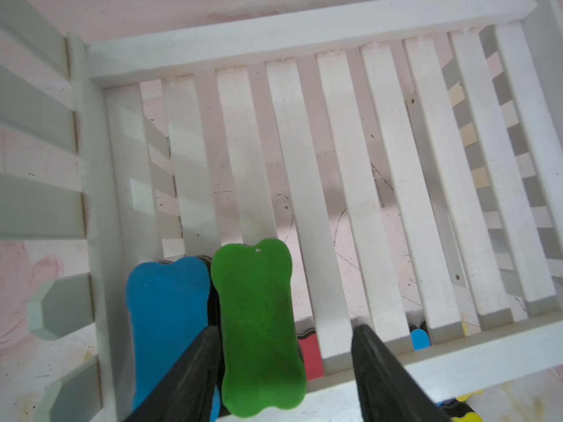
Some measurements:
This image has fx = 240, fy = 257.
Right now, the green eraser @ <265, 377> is 0.026 meters from the gripper tips.
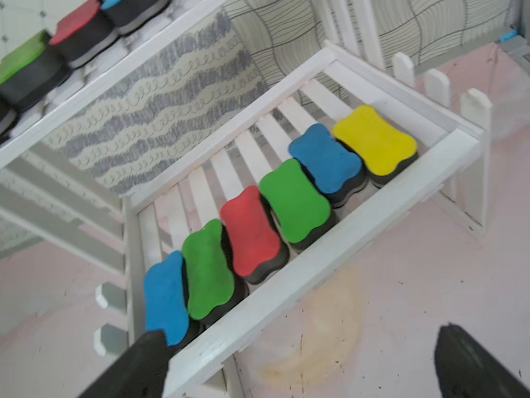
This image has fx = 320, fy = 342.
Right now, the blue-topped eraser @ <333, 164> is 0.158 meters from the gripper tips.
